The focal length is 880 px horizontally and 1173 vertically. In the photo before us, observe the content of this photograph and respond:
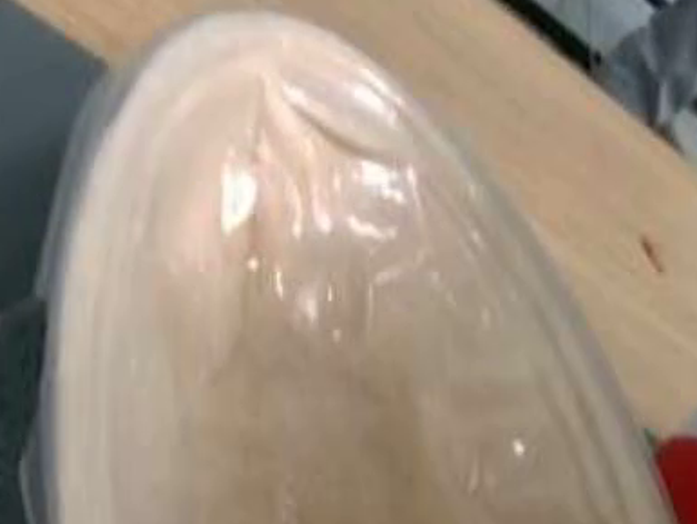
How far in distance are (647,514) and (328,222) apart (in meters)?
0.098

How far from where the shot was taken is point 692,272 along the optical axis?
1.627 feet

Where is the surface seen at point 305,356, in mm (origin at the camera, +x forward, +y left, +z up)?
(234, 12, -19)

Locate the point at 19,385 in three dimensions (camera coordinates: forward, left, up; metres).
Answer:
(0.111, 0.042, -0.012)

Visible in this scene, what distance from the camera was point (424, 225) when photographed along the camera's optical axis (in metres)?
0.247

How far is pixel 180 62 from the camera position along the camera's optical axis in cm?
20.1

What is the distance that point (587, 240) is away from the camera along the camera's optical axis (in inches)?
17.33

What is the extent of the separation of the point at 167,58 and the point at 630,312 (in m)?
0.296

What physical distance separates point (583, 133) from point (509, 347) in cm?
29.9

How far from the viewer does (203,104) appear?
21.1 centimetres

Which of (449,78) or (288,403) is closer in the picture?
(288,403)

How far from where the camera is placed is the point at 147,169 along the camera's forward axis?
18.5cm

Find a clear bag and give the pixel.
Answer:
(362, 486)

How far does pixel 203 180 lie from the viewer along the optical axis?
21.6 cm

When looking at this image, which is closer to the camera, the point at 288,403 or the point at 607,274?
the point at 288,403

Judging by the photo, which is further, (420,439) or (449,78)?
(449,78)

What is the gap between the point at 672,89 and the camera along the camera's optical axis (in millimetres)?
1742
